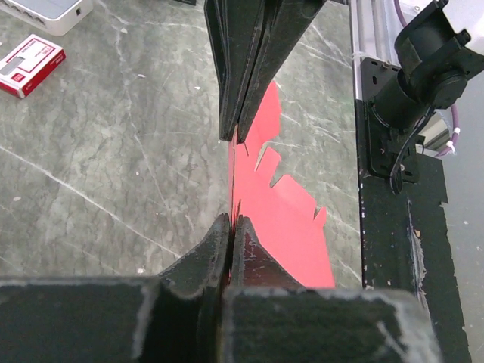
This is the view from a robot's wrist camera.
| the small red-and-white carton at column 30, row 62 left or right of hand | Left |
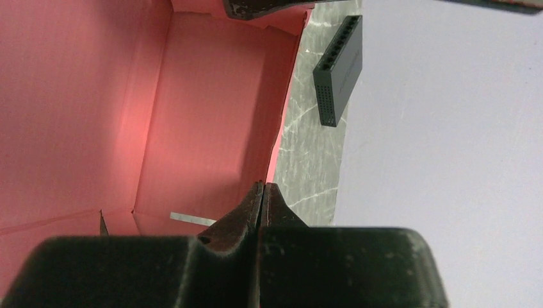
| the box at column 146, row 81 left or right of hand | Left |
